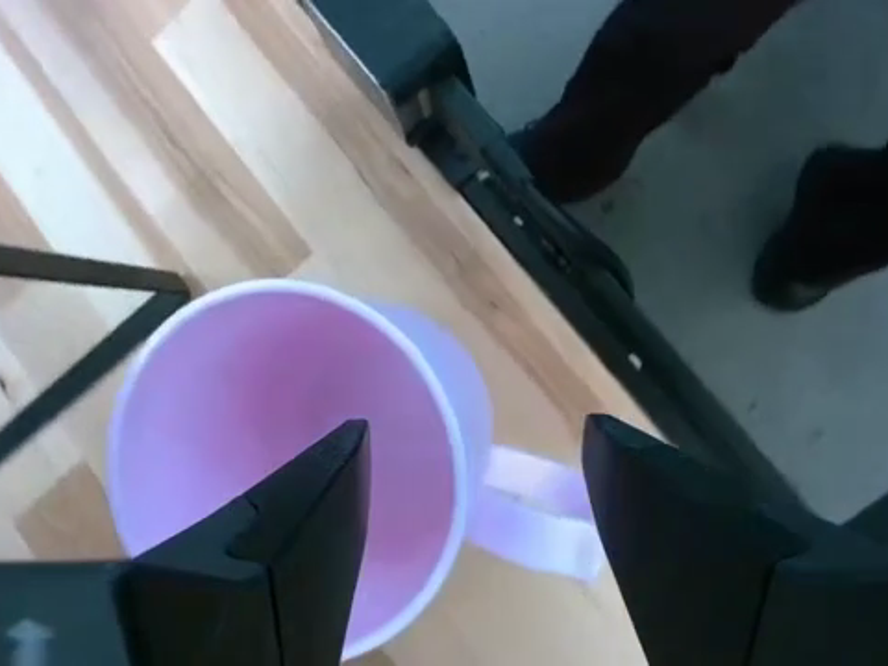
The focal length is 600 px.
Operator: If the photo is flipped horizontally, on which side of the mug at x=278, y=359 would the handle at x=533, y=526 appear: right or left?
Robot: left
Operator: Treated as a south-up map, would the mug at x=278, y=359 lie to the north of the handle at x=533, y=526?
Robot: no
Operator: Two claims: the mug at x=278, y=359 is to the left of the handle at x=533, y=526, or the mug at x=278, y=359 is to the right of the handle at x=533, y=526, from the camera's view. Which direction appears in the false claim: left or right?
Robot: right
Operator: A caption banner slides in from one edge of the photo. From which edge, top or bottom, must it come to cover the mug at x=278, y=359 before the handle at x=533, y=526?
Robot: top
